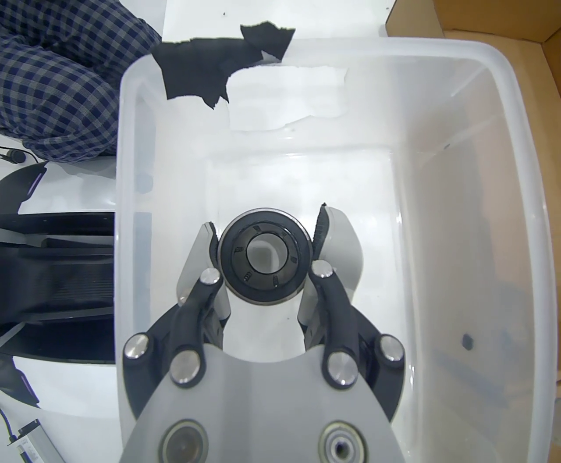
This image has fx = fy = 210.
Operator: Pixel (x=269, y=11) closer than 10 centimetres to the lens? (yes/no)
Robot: No.
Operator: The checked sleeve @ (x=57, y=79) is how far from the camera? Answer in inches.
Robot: 10.4 inches.
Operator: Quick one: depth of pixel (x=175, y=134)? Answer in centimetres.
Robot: 13.9 centimetres.
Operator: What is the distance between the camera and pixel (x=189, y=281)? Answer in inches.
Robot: 3.6 inches.
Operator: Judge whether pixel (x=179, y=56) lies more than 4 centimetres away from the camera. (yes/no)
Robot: Yes.
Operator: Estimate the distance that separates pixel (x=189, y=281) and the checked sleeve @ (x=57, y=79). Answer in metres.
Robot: 0.386 metres.
